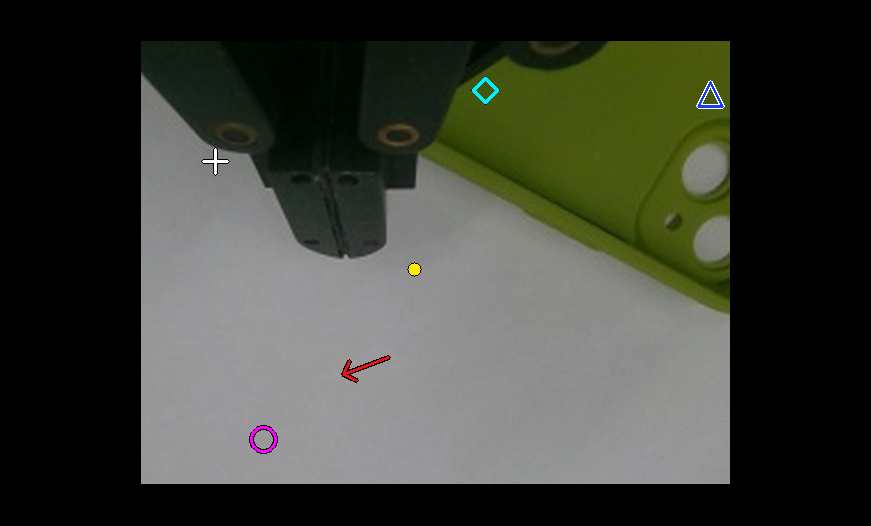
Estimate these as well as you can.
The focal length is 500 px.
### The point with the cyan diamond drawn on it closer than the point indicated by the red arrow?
yes

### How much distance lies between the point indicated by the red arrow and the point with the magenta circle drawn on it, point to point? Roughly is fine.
29 millimeters

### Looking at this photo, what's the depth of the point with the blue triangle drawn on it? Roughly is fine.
117 millimeters

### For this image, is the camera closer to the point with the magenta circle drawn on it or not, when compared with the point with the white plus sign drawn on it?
no

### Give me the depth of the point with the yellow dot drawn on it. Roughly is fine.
121 millimeters

